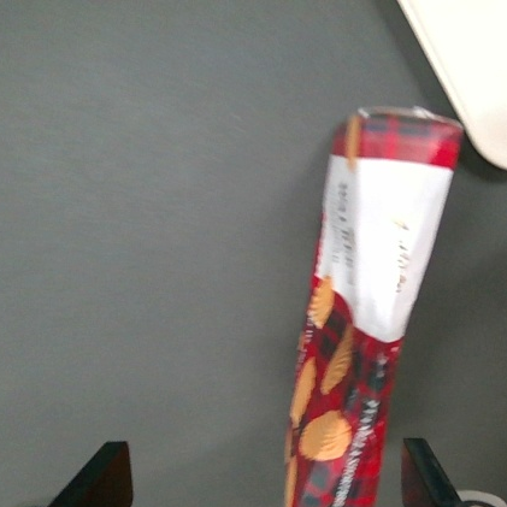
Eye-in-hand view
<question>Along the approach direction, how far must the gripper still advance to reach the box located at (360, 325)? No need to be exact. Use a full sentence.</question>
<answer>The approach-axis offset between the TCP and the box located at (360, 325) is 4cm.</answer>
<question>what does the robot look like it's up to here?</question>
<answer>It looks like the gripper is open over a packaged item, probably lining up to pick it up.</answer>
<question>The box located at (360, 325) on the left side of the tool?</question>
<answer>No</answer>
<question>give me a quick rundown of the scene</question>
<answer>A long red plaid package with a white label and pictures of biscuits lies on a plain grey surface. Two dark gripper fingers show at the bottom edge, and part of a pale, round-cornered object is in the top right. The package is a bit blurry and runs off the bottom of the frame.</answer>
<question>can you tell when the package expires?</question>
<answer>No, I can't tell the expiry date from this photo.</answer>
